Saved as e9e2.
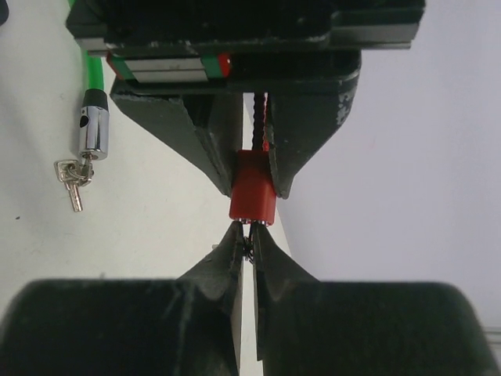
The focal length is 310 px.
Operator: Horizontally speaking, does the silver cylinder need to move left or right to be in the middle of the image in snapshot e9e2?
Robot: right
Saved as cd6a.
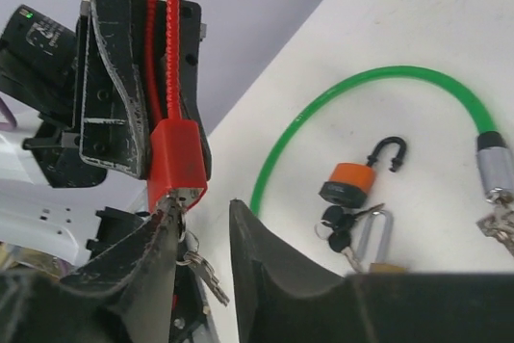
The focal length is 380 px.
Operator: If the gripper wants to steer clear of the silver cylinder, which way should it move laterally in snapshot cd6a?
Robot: left
